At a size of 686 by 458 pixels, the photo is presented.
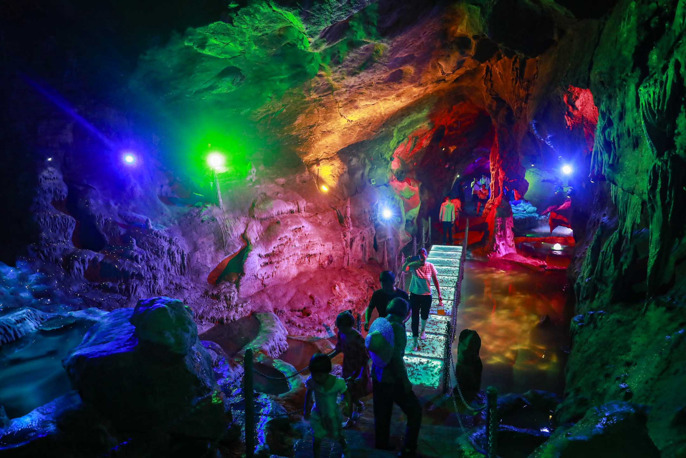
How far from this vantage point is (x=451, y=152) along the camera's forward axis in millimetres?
20391

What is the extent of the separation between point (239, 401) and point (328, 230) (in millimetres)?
8258

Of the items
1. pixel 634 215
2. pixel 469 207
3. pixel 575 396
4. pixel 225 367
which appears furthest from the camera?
pixel 469 207

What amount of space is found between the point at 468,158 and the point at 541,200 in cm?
747

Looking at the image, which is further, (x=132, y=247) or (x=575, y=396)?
(x=132, y=247)

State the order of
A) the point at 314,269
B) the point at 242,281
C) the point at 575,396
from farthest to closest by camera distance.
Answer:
the point at 314,269 > the point at 242,281 > the point at 575,396

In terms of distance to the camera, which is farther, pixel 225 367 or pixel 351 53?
pixel 351 53

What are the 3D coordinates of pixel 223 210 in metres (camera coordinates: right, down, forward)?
(-3.53, -0.54, 9.80)

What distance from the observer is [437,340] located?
649 centimetres

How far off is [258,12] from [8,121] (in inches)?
218

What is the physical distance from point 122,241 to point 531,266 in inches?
601

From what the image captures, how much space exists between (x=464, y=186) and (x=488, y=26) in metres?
28.2

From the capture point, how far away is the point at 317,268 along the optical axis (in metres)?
12.4

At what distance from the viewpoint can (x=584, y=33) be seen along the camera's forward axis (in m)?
5.87

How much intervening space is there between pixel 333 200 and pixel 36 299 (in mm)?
9372

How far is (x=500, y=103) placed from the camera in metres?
12.3

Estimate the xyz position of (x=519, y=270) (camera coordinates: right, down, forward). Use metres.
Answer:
(7.57, 1.79, 14.20)

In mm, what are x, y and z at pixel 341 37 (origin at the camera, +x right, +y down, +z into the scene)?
(-36, -3954, 6852)

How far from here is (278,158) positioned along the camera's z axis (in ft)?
38.1

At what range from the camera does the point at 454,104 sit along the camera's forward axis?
534 inches

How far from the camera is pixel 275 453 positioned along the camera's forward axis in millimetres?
3891

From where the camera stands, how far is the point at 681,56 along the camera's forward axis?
3.69 metres

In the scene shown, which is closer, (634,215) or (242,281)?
(634,215)
